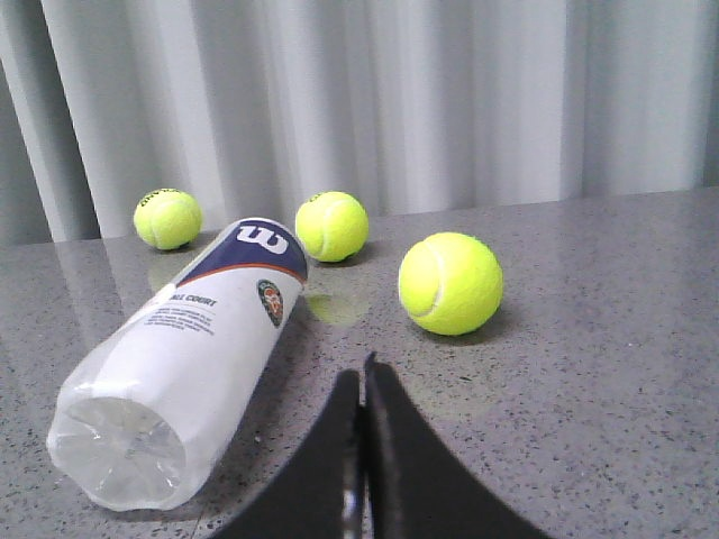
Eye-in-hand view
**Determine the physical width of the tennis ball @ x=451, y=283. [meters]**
About 0.065 metres across.

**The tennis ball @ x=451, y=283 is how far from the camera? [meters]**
The depth is 0.330 metres.

